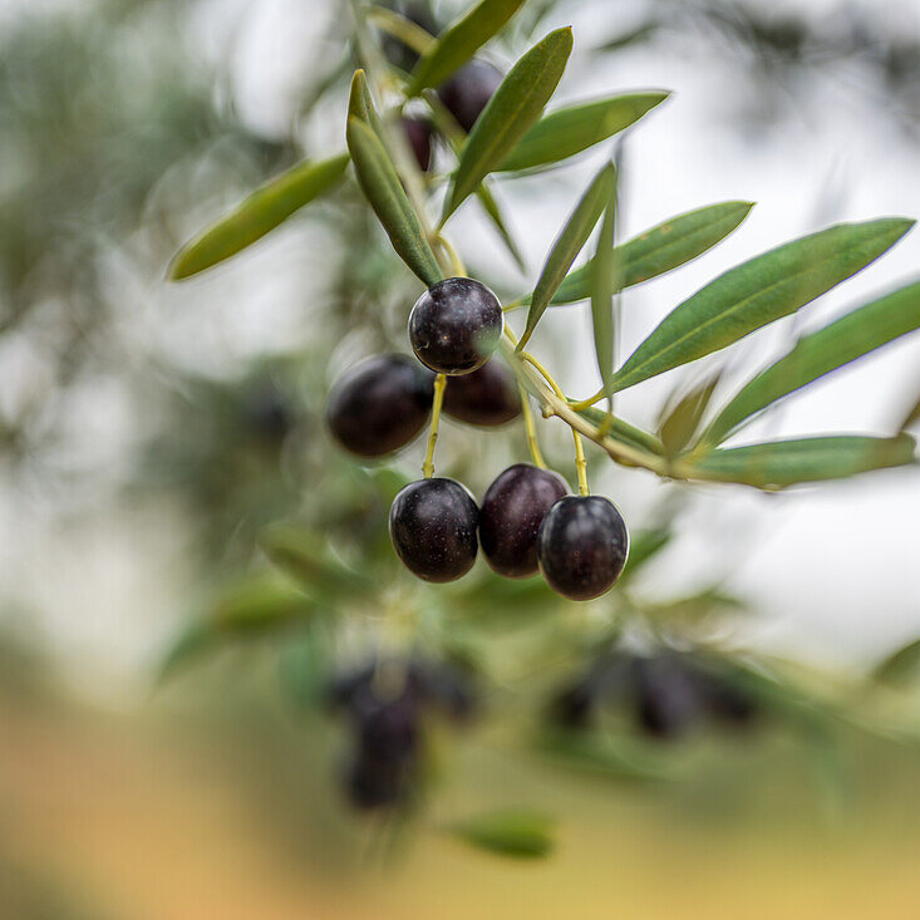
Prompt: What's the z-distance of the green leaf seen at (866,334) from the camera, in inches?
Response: 8 in

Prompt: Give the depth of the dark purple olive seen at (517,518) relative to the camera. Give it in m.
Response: 0.22 m

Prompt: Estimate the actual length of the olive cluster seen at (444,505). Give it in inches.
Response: 2 in

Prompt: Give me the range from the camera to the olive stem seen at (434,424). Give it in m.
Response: 0.23 m

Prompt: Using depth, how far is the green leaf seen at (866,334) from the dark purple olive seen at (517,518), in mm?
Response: 67 mm

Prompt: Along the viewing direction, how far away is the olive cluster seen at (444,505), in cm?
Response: 22 cm

